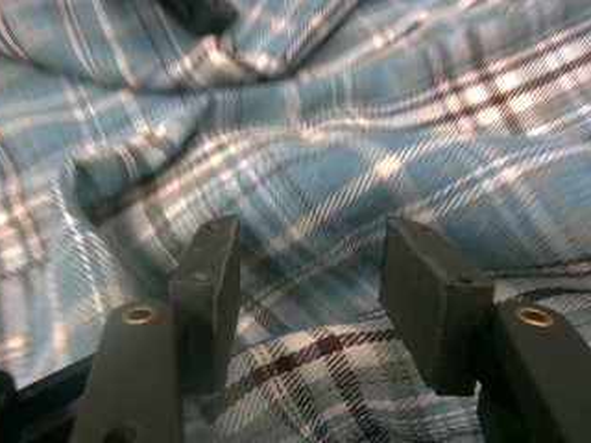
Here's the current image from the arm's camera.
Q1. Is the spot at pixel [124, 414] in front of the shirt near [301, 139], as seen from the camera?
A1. yes

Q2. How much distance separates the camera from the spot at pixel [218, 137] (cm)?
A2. Estimated at 15.4 centimetres.

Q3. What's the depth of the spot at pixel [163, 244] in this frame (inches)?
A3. Estimated at 5.4 inches.

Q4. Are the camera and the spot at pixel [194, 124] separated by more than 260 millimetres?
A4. no

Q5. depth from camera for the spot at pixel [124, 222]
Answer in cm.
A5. It's roughly 14.5 centimetres from the lens.

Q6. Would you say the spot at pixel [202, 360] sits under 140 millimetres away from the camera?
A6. yes

